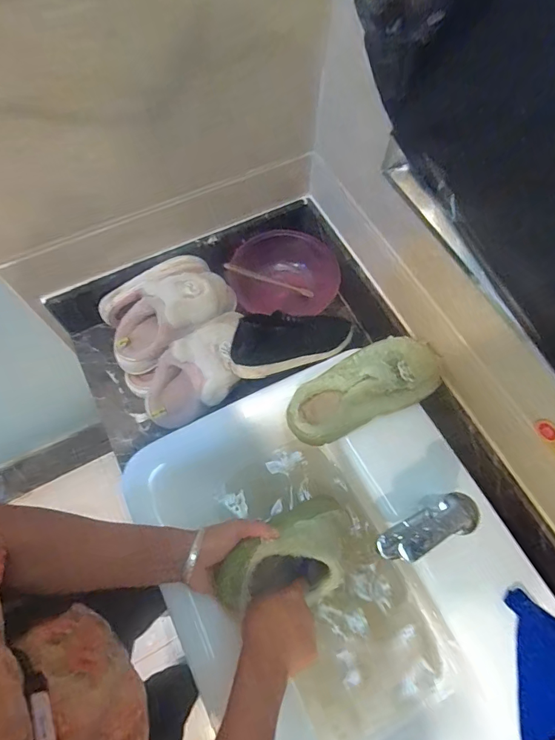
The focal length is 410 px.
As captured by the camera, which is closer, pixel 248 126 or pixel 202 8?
pixel 202 8

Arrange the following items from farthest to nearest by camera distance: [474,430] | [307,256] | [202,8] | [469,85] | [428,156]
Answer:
[307,256] → [474,430] → [202,8] → [428,156] → [469,85]

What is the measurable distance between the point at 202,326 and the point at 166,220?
7.73 inches

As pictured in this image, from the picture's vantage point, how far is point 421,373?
58.3 centimetres

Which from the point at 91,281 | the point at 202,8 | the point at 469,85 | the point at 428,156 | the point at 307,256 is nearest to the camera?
the point at 469,85

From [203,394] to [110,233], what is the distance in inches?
11.27

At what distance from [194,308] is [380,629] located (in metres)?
0.53

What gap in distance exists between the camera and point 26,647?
1.049 feet

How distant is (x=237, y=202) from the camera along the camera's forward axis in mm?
729

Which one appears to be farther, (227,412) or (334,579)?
(227,412)

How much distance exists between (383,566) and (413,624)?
7.8cm

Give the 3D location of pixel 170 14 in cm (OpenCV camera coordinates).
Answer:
(-11.5, -38.0, 45.4)

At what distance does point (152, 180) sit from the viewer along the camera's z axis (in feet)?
1.94

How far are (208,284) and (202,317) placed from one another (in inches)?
2.43

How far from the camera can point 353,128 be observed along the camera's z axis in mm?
652

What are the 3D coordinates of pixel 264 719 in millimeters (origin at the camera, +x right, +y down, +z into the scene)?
(-11, 301, 336)

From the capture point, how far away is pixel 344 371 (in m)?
0.58

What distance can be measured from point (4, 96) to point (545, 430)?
0.69 metres

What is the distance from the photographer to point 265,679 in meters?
0.36

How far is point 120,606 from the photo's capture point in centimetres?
87.2

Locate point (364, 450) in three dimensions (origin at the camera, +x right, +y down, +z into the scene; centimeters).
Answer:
(12.6, 11.8, 58.6)

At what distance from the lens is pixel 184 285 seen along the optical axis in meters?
0.66

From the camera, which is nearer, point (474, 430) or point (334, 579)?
point (334, 579)
